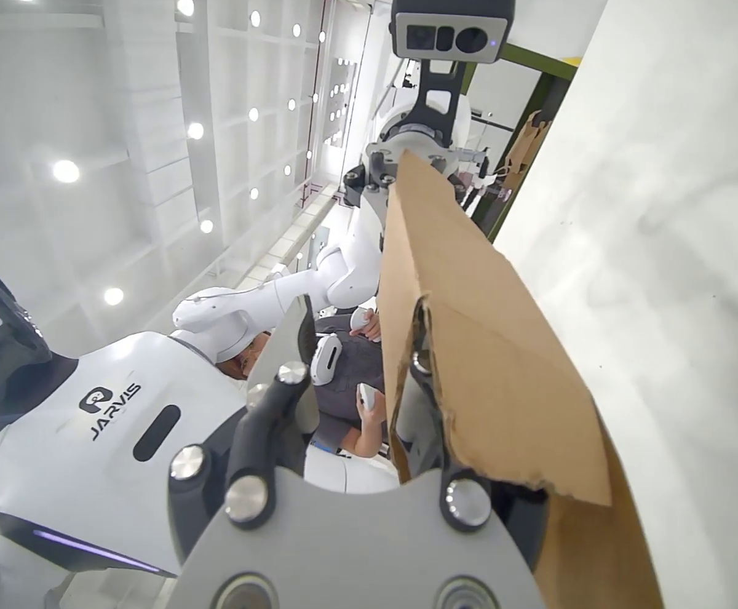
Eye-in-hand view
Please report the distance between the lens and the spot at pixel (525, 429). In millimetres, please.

Somewhere near 73 millimetres.

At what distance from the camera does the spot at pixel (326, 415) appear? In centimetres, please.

93.5 centimetres.

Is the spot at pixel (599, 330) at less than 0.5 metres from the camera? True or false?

True.

